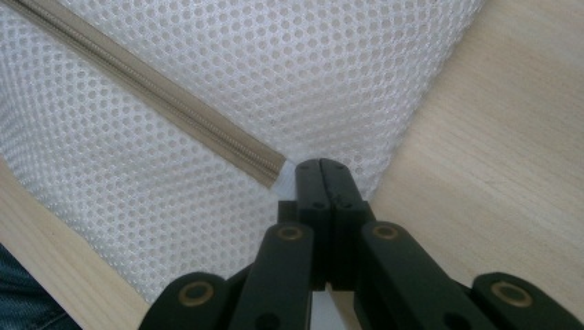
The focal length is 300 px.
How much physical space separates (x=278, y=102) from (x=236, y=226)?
4.2 cm

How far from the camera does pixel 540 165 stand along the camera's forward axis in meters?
0.102

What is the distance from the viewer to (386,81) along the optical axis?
10.6cm

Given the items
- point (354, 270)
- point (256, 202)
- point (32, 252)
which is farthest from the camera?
point (32, 252)

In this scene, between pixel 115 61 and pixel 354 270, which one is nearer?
pixel 354 270

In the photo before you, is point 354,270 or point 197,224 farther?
point 197,224

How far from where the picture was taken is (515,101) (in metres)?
0.105

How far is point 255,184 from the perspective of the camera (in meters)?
0.097

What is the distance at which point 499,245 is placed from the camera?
10.2 centimetres

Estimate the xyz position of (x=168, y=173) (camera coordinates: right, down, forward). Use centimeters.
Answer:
(-4.2, 0.3, 10.1)

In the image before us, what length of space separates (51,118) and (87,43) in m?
0.030

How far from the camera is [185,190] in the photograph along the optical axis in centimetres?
10.0

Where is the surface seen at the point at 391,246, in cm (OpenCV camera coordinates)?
(2.0, 1.7, 6.0)

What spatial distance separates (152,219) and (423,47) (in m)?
0.112

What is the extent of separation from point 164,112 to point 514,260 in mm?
129

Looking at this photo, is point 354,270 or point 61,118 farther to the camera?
point 61,118

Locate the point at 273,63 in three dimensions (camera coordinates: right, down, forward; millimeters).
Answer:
(-6, -33, 98)

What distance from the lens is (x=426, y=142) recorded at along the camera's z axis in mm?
109

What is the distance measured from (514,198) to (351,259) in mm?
70

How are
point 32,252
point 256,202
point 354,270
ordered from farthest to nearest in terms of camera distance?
point 32,252 > point 256,202 > point 354,270

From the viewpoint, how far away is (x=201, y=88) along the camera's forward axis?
102mm

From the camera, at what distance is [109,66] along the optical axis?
107mm

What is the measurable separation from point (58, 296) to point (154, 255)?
0.067m
